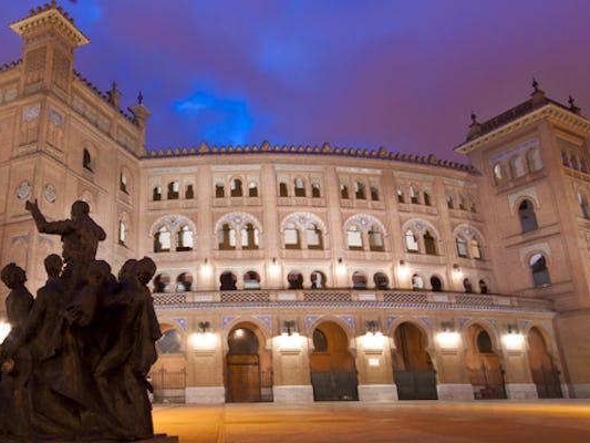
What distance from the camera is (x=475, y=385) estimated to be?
29.4m

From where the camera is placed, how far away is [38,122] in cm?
2324

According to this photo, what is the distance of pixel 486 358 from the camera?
105 ft

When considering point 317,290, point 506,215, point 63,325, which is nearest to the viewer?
point 63,325

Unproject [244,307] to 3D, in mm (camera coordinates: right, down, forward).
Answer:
(-2431, 4029, 25363)

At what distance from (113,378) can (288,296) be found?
830 inches

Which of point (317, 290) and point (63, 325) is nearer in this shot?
point (63, 325)

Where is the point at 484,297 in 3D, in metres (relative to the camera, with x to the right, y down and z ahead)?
(9.35, 3.86, 29.92)

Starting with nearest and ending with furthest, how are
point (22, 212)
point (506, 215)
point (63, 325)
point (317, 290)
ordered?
point (63, 325), point (22, 212), point (317, 290), point (506, 215)

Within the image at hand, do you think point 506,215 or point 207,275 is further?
point 506,215

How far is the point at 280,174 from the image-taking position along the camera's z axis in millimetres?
32452

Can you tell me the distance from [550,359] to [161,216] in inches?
879

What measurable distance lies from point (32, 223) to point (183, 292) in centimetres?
773

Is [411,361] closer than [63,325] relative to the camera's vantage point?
No

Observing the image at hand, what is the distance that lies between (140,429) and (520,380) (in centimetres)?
2782

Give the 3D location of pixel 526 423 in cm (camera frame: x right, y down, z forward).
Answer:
(388, 348, 1027)

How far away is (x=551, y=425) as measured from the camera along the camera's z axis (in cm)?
967

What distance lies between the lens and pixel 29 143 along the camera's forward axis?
905 inches

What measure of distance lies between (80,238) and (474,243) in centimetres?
3269

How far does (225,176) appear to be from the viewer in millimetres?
31804

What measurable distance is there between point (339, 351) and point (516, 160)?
16.6m

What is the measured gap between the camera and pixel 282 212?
3145cm

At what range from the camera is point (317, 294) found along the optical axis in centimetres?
2665
